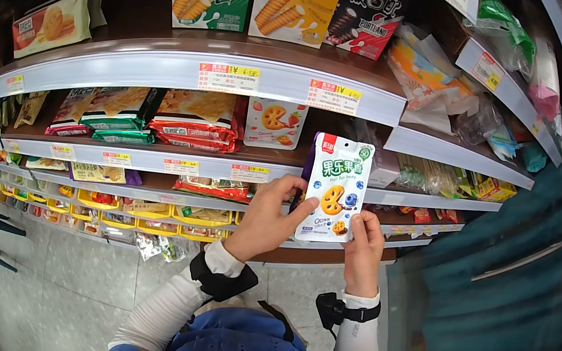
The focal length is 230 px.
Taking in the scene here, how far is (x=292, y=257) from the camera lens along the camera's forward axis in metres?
1.342

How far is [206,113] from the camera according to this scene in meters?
0.320

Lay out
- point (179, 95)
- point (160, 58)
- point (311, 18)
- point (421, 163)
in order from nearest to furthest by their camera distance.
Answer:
point (160, 58)
point (311, 18)
point (179, 95)
point (421, 163)

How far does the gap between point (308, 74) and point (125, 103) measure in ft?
0.927

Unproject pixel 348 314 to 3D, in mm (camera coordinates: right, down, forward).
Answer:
(112, 224, 314)

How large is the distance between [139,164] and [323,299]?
15.46 inches

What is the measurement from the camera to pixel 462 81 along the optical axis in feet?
1.002

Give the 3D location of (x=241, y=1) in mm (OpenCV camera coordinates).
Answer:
(-42, -202, 208)

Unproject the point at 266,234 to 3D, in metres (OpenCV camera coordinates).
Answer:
(-0.016, 0.071, 0.271)

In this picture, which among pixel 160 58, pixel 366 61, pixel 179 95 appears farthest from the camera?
pixel 179 95

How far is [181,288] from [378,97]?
13.35 inches

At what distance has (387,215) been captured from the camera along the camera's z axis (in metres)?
0.754

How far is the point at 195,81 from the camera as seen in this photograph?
0.220m

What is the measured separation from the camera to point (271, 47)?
0.262m

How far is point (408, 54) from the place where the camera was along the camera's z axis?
0.868 ft

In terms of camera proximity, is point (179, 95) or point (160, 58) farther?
point (179, 95)

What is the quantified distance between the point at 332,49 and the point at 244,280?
35.3cm

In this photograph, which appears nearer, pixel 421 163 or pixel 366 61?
pixel 366 61

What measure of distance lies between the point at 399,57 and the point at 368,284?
13.70 inches

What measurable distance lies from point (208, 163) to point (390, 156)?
1.259ft

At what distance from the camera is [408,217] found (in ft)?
2.571

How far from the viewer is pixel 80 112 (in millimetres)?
307
